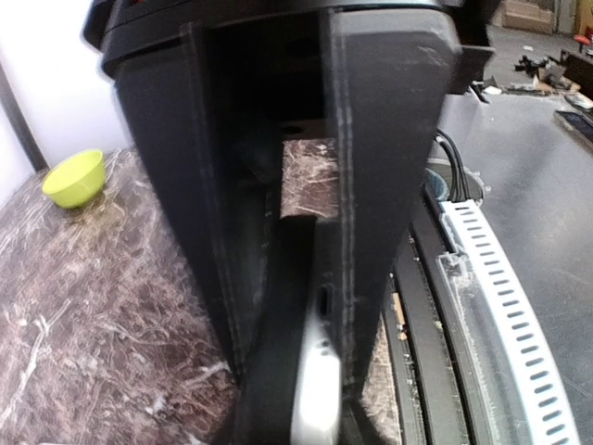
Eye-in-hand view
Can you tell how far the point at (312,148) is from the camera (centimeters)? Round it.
about 43 centimeters
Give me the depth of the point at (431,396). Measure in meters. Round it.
about 0.18 meters
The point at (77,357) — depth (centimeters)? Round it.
about 23 centimeters
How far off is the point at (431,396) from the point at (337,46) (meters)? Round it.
about 0.21 meters
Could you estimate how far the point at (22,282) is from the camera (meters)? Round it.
about 0.31 meters
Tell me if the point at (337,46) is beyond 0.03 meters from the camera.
yes
